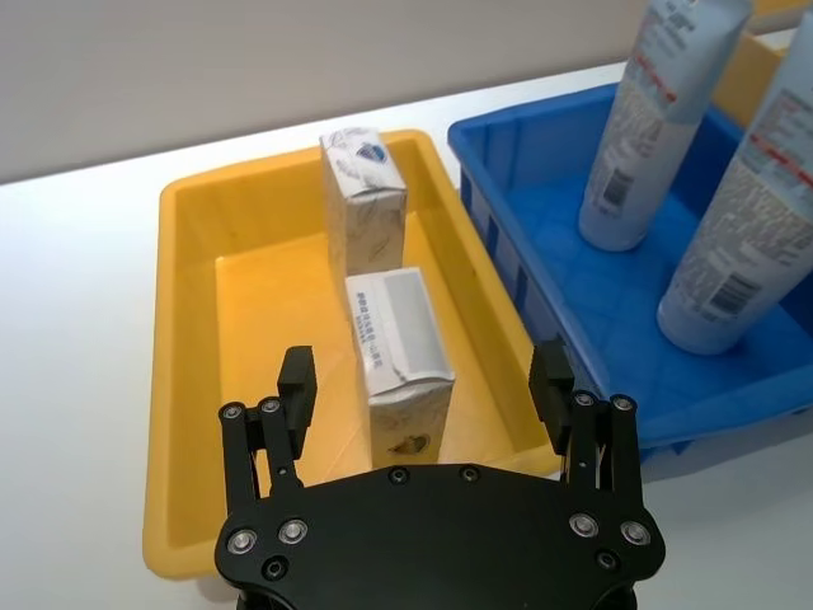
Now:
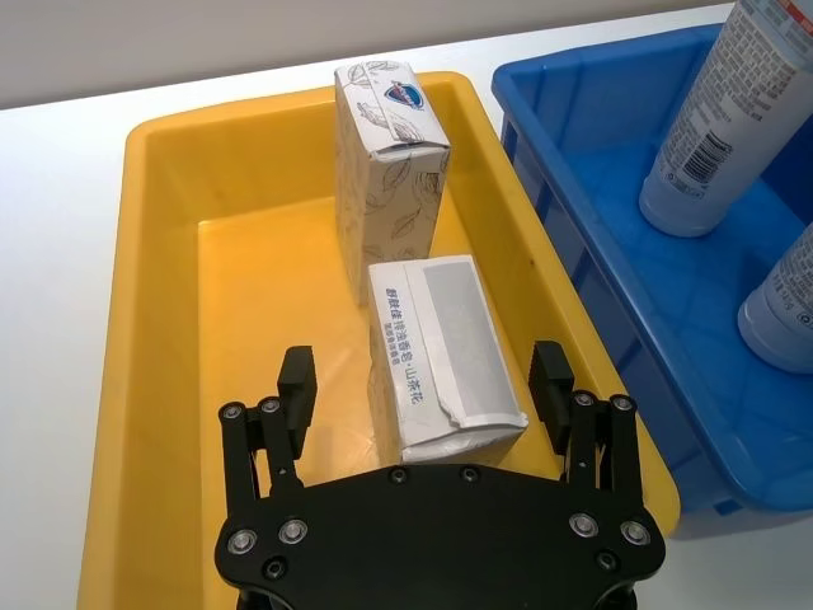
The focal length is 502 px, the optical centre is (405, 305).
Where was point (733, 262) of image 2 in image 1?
[656, 269]
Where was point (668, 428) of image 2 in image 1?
hidden
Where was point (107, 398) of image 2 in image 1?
[156, 388]
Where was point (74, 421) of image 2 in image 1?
[121, 420]
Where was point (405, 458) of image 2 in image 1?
[370, 403]
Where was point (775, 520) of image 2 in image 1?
[683, 469]
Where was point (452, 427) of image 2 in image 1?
[401, 381]
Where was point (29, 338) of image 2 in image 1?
[83, 357]
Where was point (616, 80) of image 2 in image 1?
[549, 128]
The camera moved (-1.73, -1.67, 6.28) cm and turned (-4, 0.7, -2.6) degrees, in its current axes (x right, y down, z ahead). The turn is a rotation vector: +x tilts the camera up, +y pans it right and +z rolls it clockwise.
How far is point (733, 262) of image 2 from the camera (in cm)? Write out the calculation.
Match in image 1: (656, 269)
Lens distortion: small
Corrected for the turn = (656, 269) rotated by (4, -0.7, 2.6) degrees = (652, 245)
Disparity in x = 652 - 733 = -81 px
Pixels from centre = 652 - 405 = 247 px
Depth = (focal length · move right - pixels from centre · move ahead) / disparity = (502 · (-1.73) - 247 · 6.28) / (-81) = (-868.46 - 1551.16) / (-81) = -2419.62 / (-81) = 29.9 cm
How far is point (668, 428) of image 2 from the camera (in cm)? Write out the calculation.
Match in image 1: hidden, so can't triangulate
Estimated depth ≈ 20.2 cm
